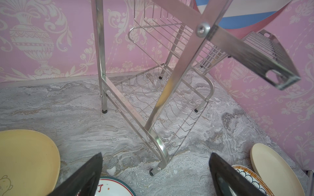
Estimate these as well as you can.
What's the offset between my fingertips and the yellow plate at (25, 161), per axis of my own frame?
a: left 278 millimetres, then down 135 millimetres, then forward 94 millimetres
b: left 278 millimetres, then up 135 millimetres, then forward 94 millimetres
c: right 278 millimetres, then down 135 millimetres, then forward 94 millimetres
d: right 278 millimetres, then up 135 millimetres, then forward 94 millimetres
a
